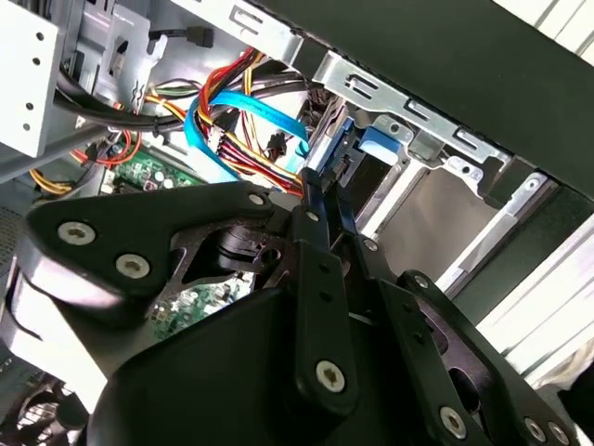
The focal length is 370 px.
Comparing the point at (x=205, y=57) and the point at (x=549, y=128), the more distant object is the point at (x=205, y=57).
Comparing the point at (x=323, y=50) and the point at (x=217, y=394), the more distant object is the point at (x=323, y=50).
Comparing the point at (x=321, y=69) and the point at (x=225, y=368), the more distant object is the point at (x=321, y=69).
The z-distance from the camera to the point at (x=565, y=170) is five inches.
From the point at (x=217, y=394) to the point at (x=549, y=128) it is five inches.
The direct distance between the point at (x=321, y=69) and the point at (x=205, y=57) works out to seven inches.
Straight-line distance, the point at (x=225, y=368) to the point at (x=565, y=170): six inches.
